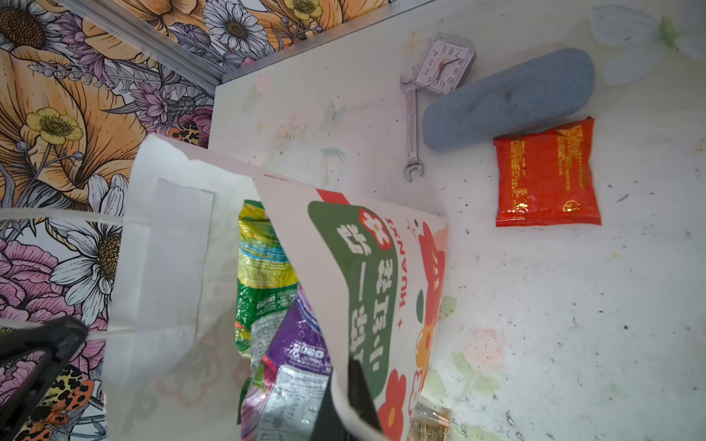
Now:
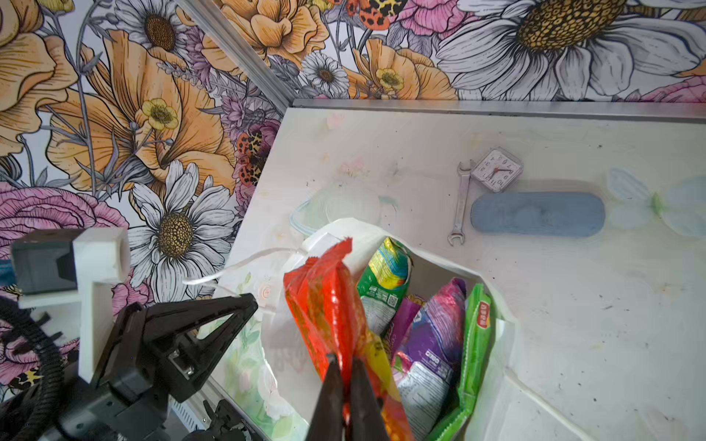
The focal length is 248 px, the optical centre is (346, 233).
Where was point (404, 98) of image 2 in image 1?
[330, 26]
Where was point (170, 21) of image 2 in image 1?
[29, 11]
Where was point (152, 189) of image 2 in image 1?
[74, 214]
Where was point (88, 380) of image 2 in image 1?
moved
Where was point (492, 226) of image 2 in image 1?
[448, 138]
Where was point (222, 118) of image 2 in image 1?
[139, 115]
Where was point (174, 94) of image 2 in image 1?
[65, 100]
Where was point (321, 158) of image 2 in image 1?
[257, 129]
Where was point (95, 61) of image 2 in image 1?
out of view
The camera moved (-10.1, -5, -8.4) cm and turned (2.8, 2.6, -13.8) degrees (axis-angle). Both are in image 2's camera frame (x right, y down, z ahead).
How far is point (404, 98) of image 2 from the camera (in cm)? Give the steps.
Match in image 1: (330, 26)
Lens distortion: small, but non-square pixels can throw off triangulation
Estimated depth ≈ 56.8 cm
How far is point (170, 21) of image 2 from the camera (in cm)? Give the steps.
Match in image 1: (29, 11)
Lens distortion: small, but non-square pixels can throw off triangulation
Estimated depth ≈ 50.1 cm
